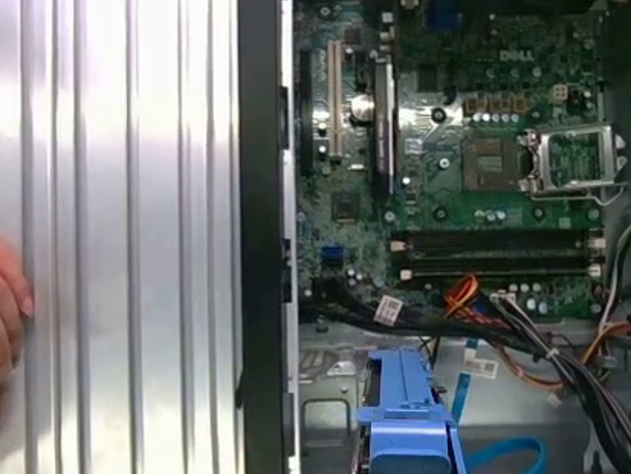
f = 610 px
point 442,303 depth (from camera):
43.5 centimetres.
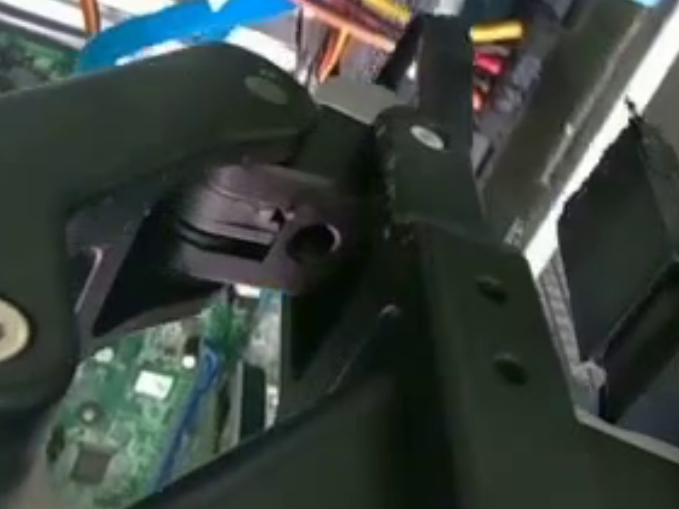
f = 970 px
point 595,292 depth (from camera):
13.4 centimetres.
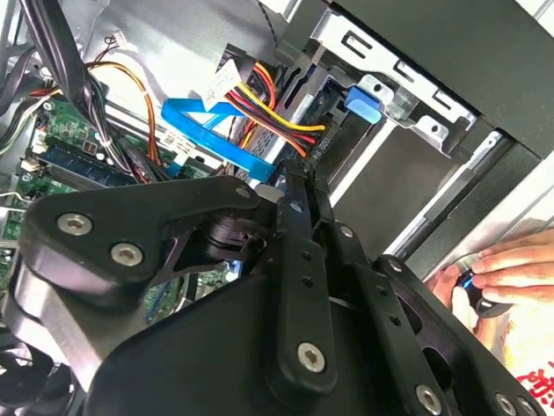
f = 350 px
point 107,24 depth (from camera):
26.3 centimetres.
